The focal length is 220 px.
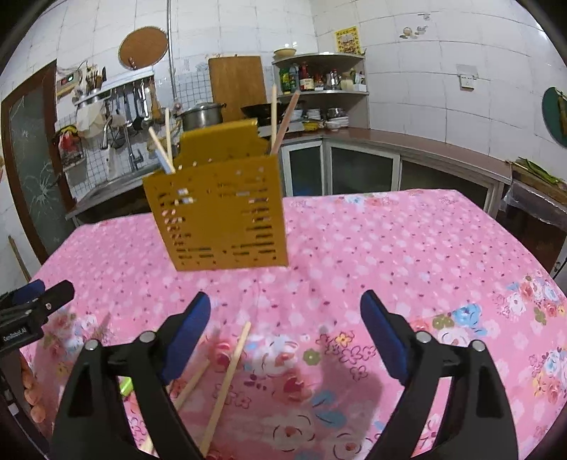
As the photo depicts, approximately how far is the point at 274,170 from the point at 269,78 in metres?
1.738

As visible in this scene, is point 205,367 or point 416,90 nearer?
point 205,367

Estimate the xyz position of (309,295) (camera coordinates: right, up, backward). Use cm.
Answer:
(2.5, -6.3, -21.3)

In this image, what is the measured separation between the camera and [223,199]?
214mm

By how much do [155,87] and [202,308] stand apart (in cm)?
161.0

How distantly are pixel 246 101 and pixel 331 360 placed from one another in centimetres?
171.9

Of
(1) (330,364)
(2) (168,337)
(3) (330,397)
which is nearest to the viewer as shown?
(2) (168,337)

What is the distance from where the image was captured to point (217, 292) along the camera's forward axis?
226 mm

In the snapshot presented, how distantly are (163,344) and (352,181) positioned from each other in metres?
1.320

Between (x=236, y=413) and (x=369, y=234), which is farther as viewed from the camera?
(x=369, y=234)

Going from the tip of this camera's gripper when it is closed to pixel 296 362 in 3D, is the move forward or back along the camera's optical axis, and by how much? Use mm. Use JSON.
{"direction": "forward", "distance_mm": 23}

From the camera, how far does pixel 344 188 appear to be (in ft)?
4.383

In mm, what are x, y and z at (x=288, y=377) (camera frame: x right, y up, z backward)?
(4, -111, -140)

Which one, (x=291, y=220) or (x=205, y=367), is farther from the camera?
(x=291, y=220)

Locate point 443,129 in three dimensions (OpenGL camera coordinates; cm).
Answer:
(104.6, 67.6, -103.0)

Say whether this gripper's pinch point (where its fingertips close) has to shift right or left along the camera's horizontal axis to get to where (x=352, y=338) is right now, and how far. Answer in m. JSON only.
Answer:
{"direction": "right", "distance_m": 0.057}

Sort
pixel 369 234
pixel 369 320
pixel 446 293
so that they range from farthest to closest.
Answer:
pixel 369 234, pixel 446 293, pixel 369 320

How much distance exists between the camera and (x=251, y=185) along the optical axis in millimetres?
209

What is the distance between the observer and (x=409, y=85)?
1.073 metres

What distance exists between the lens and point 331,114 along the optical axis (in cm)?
160.4

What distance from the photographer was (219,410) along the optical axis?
116mm

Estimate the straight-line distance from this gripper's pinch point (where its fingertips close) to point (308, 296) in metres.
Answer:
0.090

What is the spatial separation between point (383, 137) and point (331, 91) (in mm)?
573

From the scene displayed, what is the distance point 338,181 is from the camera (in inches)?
53.03

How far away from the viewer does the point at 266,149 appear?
0.853 feet

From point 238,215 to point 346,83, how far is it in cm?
164.0

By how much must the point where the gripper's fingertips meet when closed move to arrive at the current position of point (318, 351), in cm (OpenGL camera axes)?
(2.7, -6.1, -2.9)
